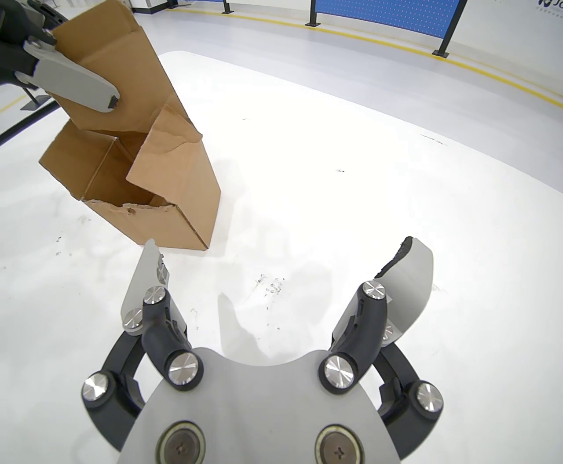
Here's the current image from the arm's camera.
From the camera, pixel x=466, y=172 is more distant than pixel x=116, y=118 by 8cm.
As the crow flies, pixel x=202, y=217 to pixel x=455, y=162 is 32cm.
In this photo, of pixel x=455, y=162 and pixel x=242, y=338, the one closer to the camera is pixel x=242, y=338.
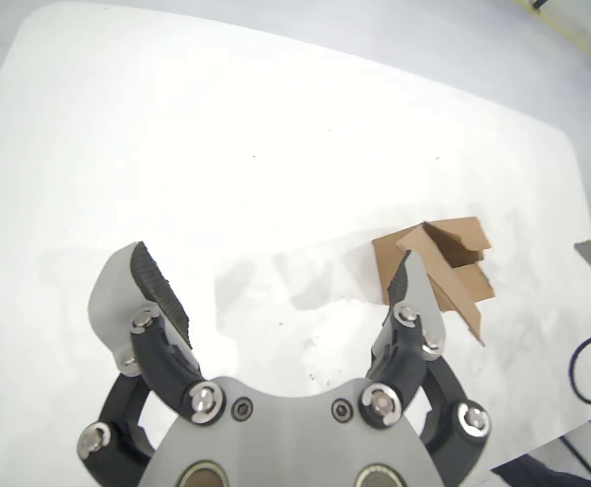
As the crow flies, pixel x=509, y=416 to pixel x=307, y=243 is 40cm.
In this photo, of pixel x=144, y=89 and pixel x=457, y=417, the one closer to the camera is pixel x=457, y=417.
